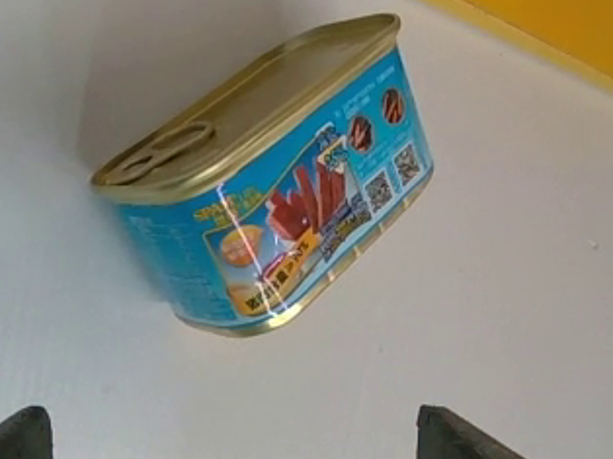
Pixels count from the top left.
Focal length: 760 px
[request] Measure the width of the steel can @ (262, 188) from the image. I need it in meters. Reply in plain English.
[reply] The steel can @ (262, 188) has a width of 0.092 meters.
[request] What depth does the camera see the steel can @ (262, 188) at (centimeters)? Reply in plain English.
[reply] The z-distance from the camera to the steel can @ (262, 188) is 19.4 centimeters.
